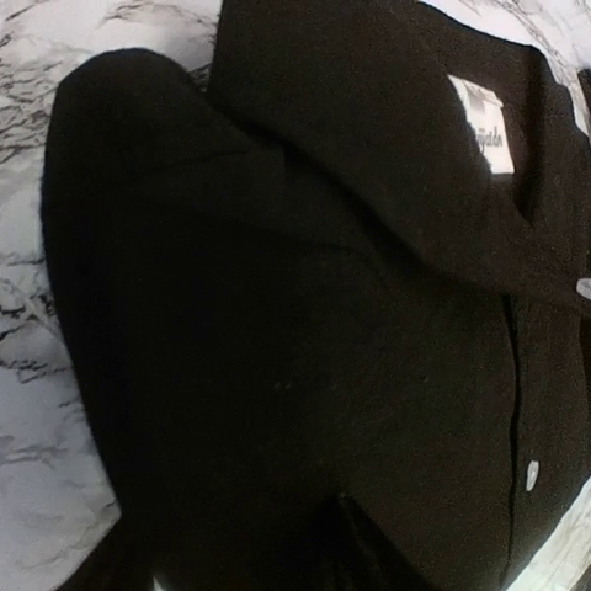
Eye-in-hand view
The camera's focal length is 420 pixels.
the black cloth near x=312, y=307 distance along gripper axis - 1.3 inches
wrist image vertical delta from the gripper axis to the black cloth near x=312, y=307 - Up: 1.7 inches
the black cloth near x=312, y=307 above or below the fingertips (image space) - Above
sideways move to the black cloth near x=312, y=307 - Right: 0.7 inches
